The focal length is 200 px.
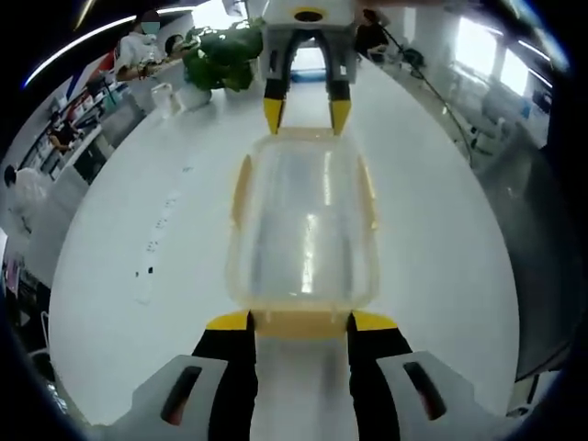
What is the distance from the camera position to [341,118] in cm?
18.4

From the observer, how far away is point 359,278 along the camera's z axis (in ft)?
0.619

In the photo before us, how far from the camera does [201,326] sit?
0.597 ft

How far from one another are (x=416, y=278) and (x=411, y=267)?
0.016 metres

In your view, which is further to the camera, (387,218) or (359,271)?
(387,218)

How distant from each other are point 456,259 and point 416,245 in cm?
6.9

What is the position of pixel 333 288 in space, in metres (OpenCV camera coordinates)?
(0.033, 0.066, 0.182)

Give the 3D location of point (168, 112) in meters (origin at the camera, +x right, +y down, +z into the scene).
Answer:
(-0.494, -0.408, 0.525)

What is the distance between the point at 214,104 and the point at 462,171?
0.726 meters

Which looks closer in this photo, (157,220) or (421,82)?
(157,220)

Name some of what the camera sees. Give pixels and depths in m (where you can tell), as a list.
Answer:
- clear plastic container [303, 230]
- potted plant [220, 55]
- white table [432, 239]: 0.220 m

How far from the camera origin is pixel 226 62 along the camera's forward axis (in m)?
0.363

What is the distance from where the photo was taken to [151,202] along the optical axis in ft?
0.978

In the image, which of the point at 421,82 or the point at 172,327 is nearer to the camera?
the point at 172,327

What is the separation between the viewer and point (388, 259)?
0.213 metres

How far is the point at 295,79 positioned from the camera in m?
0.553

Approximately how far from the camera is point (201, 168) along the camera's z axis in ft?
1.084

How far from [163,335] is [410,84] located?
423.2cm
